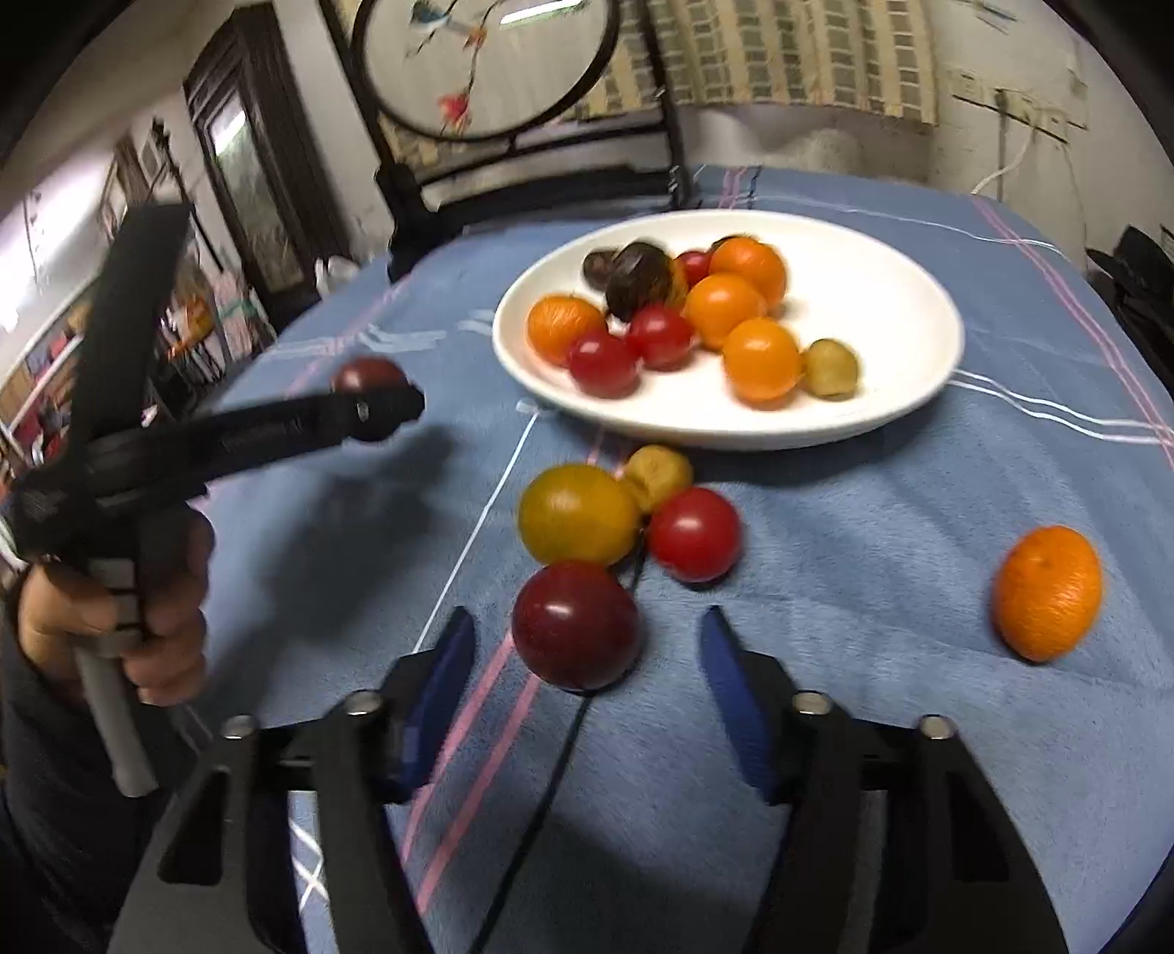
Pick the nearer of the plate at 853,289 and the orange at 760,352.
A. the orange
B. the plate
A
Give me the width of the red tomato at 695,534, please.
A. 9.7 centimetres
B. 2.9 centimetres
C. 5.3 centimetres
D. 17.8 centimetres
B
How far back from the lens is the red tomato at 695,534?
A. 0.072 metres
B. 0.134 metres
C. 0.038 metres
B
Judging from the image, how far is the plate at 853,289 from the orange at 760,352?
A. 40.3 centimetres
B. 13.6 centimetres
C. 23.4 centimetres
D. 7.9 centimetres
B
